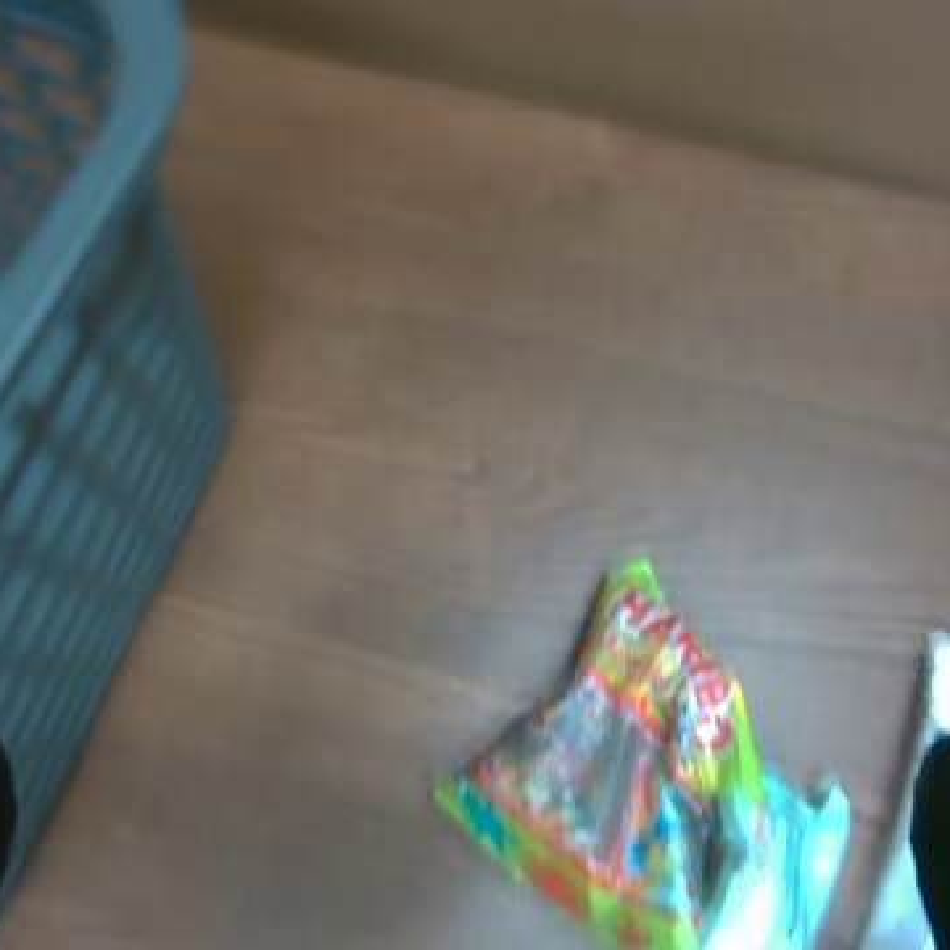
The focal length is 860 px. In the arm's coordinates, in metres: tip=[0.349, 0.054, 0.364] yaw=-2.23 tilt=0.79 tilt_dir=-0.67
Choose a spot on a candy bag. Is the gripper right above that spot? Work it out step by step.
Candy bag: pixel (616, 800)
Going straight down, the gripper lands at: (436, 779)
Gap right in the image ≈ 0.087 m
Gap up in the image ≈ -0.009 m
Image right, in the arm's axes = (cos(yaw), sin(yaw)) = (cos(-2.23), sin(-2.23)) = (-0.612, -0.790)
Image up, in the arm's axes = (-sin(yaw), cos(yaw)) = (0.790, -0.612)
Move = gap right × image right + gap up × image up = 0.087 × (-0.612, -0.790) + (-0.009) × (0.790, -0.612) = (-0.060, -0.063) m
New position = tip + move = (0.349, 0.054) + (-0.060, -0.063) = (0.289, -0.009) m
Distance to move = √((-0.060)² + (-0.063)²) = 0.087 m
Lined up (within 0.02 m)? 0.087 ≥ 0.02, so no
